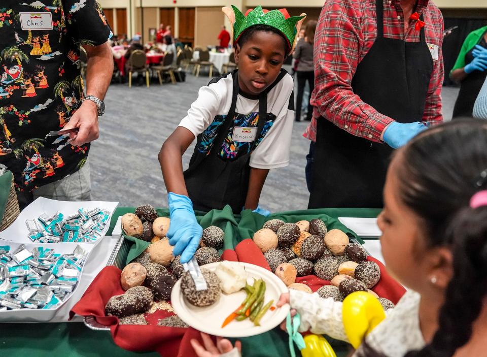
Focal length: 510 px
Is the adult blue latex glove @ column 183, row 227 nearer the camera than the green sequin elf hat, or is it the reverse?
the adult blue latex glove
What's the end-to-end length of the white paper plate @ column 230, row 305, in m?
My estimate is 0.26 meters.
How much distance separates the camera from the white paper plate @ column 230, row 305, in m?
The depth is 1.21 meters.
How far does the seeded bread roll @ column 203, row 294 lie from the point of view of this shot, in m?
Close to 1.16 meters.
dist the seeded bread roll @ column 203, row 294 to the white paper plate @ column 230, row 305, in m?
Roughly 0.09 meters.
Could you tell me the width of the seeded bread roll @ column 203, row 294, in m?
Somewhere near 0.09 meters.
